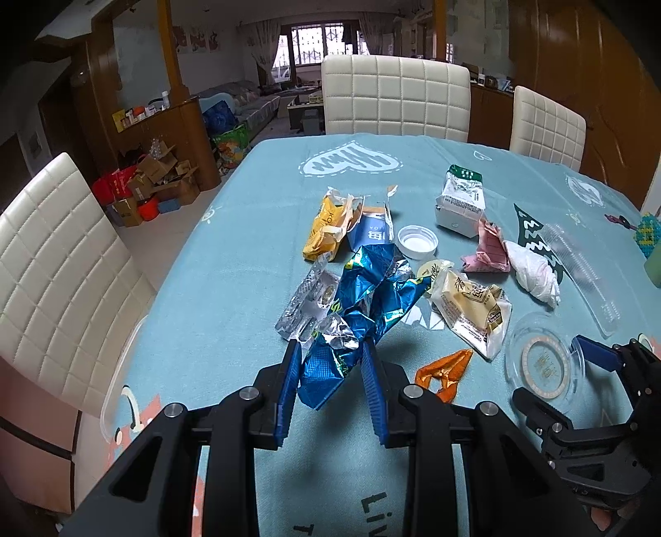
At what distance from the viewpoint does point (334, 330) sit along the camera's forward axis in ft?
0.374

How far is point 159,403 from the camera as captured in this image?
0.148m

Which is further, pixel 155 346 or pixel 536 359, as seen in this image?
pixel 155 346

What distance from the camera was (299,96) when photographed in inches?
141.48

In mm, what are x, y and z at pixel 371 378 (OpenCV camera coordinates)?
(15, 37, 90)

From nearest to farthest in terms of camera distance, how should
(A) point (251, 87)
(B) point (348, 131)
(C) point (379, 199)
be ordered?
1. (C) point (379, 199)
2. (B) point (348, 131)
3. (A) point (251, 87)

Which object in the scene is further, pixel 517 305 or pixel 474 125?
pixel 474 125

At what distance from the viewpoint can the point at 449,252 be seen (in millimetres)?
236

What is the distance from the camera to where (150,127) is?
146.6 cm

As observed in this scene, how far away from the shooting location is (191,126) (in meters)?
1.562

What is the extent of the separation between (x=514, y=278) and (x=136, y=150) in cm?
259.6

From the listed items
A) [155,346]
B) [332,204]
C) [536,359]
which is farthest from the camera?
[332,204]

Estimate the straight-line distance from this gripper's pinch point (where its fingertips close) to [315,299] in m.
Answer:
0.061

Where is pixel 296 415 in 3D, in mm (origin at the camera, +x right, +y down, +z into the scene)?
(-22, 87, 147)

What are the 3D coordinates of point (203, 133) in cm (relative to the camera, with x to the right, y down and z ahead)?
(-108.9, -125.6, 169.5)

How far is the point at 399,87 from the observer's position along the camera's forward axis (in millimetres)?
489

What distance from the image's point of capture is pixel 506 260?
7.82 inches

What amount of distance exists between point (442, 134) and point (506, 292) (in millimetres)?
557

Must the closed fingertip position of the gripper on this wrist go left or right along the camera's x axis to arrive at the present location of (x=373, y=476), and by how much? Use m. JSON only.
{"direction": "right", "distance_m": 0.026}

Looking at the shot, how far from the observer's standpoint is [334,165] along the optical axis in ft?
1.240

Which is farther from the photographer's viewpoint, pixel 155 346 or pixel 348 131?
pixel 348 131

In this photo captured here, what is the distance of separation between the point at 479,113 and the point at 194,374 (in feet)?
7.225

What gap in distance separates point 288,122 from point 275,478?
4.091 meters

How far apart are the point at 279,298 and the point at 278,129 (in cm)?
361.2

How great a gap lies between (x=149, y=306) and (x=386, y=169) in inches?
25.20

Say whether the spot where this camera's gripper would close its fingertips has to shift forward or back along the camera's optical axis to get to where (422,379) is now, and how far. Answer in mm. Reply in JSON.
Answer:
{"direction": "forward", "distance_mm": 22}

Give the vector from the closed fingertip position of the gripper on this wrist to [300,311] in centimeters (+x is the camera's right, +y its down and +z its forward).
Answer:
(-2.2, -1.2, 5.2)
